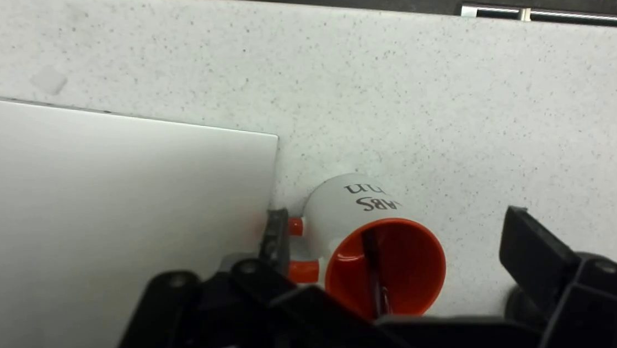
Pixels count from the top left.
closer one (the spot at (334, 236), the spot at (610, 190)):
spot at (334, 236)
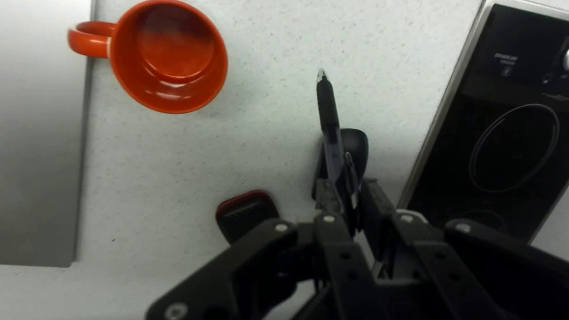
closer one (the spot at (347, 260), the spot at (26, 143)):
spot at (347, 260)
